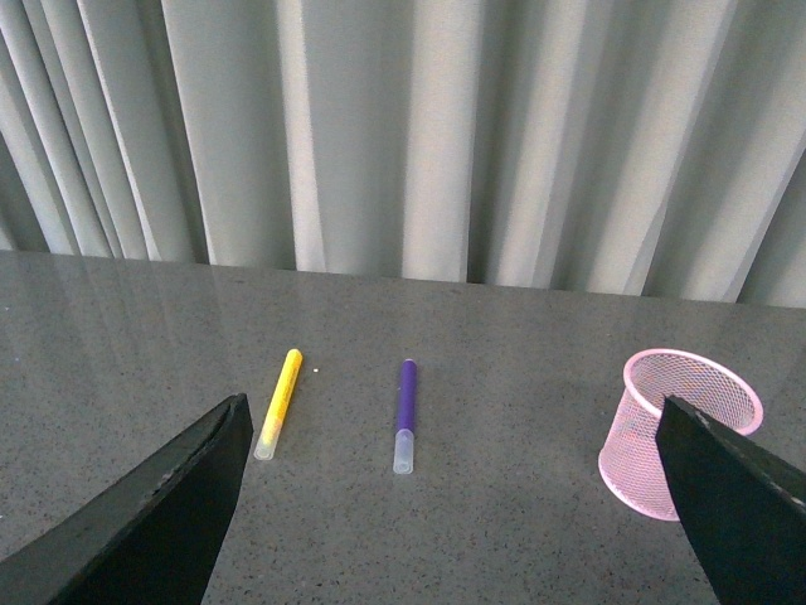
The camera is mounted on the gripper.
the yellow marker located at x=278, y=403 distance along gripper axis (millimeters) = 266
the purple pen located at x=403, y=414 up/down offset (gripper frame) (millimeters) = down: 232
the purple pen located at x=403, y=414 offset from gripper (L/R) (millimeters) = left: 8
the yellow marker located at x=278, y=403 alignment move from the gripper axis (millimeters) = left: 118 and down: 224
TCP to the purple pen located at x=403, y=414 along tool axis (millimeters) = 262
